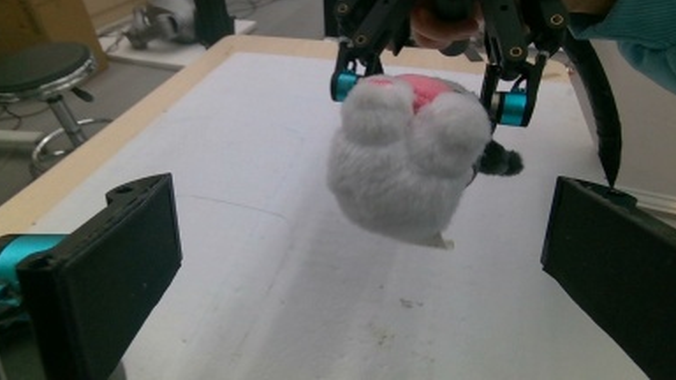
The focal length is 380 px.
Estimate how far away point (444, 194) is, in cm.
11.5
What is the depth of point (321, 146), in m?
0.42
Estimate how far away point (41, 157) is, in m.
1.38
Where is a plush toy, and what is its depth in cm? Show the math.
Location: (411, 150)
Endpoints: (348, 217), (472, 93)
Apparent span = sqrt((472 - 348)^2 + (217 - 93)^2) = 175 px
Actual span: about 5.6 cm
Distance = focal length * actual span / apparent span = 380 * 5.6 / 175 = 12.2 cm
